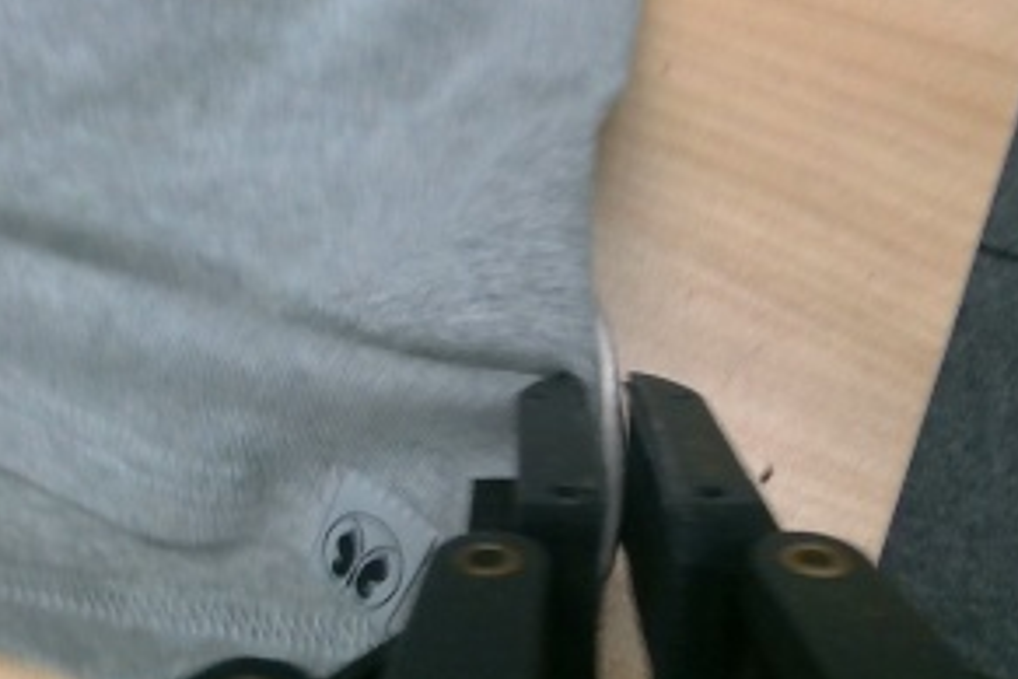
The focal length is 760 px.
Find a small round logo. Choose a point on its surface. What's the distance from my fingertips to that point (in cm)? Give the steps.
Where the fingertips would meet: pixel (596, 445), depth ≈ 11.2 cm
Small round logo: pixel (362, 558), depth ≈ 12.3 cm
Forward = object depth - fingertip depth = 12.3 - 11.2 = 1.1 cm
Right of the fingertips ≈ -3.7 cm
Down from the fingertips ≈ 1.9 cm
Distance = √(forward² + right² + down²) = √(1.1² + (-3.7)² + 1.9²) = 4.3 cm
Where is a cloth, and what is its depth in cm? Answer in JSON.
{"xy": [197, 292], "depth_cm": 13.9}
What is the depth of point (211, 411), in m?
0.130
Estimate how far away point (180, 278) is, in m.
0.140
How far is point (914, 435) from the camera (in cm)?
15.0
